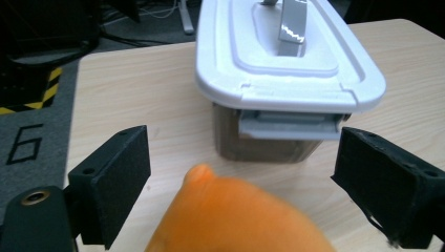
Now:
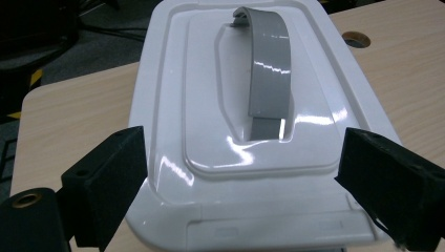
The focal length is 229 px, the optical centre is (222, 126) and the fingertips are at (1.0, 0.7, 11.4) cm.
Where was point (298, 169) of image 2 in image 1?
[310, 71]
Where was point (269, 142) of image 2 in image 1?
[290, 57]
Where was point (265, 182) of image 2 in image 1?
[288, 77]
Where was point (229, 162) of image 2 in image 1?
[265, 63]
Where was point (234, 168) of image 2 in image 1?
[269, 66]
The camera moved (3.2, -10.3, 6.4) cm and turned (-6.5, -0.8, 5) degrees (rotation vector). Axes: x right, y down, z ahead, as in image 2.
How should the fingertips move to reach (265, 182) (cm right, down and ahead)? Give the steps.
Same point in image 1: (288, 77)
Lens distortion: small
Without the rotation = (288, 77) rotated by (6.5, 0.8, -5) degrees = (288, 43)
Disparity in y = 43 − 182 = -139 px
Pixels from centre = 43 − 126 = -83 px
Depth = (focal length × move down − pixels from centre × move ahead) ÷ disparity = (229 × (-10.3) − (-83) × 6.4) ÷ (-139) = (-2358.7 − (-531.2)) ÷ (-139) = -1827.5 ÷ (-139) = 13.1 cm
Right of the camera = (x − centre x) × depth ÷ focal length = (265 − 222) × 13.1 ÷ 229 = 2.5 cm
Down from the camera = (y − centre y) × depth ÷ focal length = (182 − 126) × 13.1 ÷ 229 = 3.2 cm
Offset = (right, down, depth) − fingertips = (2.5, 3.2, 13.1) − (1.0, 0.7, 11.4) = (1.5, 2.5, 1.7) cm
Between the fingers? no
